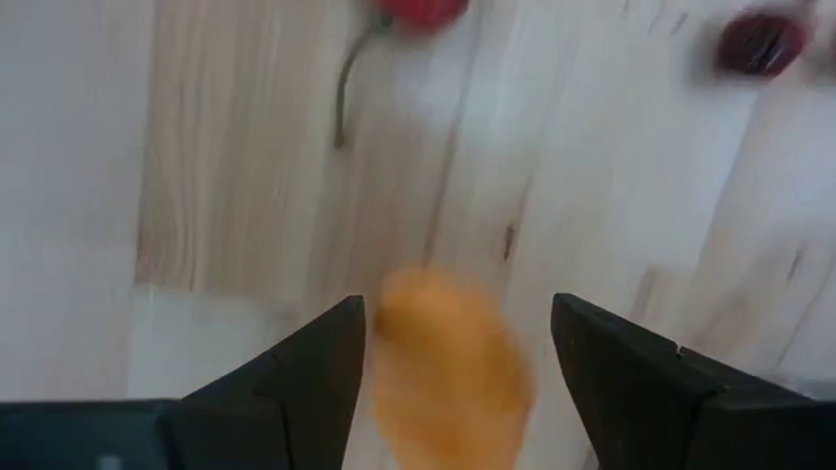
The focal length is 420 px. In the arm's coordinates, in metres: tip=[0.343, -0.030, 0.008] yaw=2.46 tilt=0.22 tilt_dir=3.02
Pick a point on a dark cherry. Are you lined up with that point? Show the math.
Dark cherry: pixel (764, 37)
Going straight down, the gripper lands at: (444, 287)
Error right in the image ≈ 0.087 m
Error up in the image ≈ 0.071 m
Image right, in the arm's axes = (cos(yaw), sin(yaw)) = (cos(2.46), sin(2.46)) = (-0.777, 0.630)
Image up, in the arm's axes = (-sin(yaw), cos(yaw)) = (-0.630, -0.777)
Move = error right × image right + error up × image up = 0.087 × (-0.777, 0.630) + 0.071 × (-0.630, -0.777) = (-0.112, 0.000) m
Target = tip + move = (0.343, -0.030) + (-0.112, 0.000) = (0.231, -0.030) m
Length of the move = √((-0.112)² + 0.000²) = 0.112 m
Lined up (within 0.02 m)? 0.112 ≥ 0.02, so no
